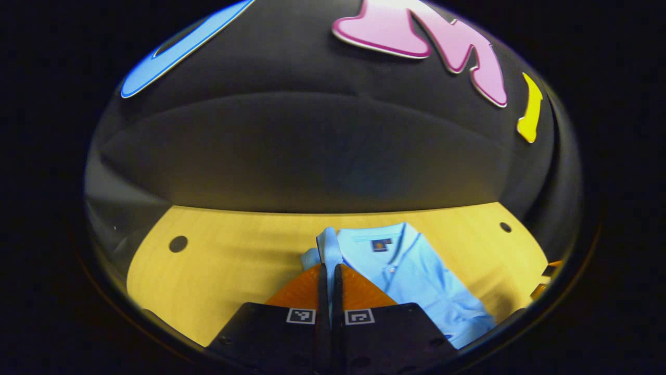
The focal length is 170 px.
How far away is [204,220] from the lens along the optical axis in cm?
27.7

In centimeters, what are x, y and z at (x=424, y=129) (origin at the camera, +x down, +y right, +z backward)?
(-9.3, 11.8, -19.0)

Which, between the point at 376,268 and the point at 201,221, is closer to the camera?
the point at 376,268

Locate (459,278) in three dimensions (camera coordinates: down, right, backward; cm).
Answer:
(16.6, 20.5, -18.5)

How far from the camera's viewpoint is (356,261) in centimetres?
24.9

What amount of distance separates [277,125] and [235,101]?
62 mm

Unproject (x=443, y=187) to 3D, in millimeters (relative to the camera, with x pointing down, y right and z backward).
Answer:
(-7, 215, -290)

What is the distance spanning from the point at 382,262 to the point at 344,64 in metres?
0.32

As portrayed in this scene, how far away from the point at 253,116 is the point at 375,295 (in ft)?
0.71

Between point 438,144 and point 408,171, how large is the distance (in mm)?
71

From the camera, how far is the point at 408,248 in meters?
0.27

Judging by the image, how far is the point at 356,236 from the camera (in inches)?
11.65

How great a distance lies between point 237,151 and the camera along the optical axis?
18.8cm

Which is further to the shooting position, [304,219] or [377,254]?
[304,219]

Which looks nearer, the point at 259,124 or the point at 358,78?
the point at 358,78

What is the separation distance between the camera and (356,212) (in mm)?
334

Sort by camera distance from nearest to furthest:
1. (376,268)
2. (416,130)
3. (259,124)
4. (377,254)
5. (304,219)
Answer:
(259,124) < (416,130) < (376,268) < (377,254) < (304,219)

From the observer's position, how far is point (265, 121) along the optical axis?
163 millimetres

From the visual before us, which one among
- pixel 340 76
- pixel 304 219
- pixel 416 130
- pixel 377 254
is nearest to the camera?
pixel 340 76

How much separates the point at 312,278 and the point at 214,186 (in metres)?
0.24

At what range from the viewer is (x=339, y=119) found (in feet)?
0.57

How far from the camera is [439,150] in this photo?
0.22 metres

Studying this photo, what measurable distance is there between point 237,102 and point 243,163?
0.10 meters
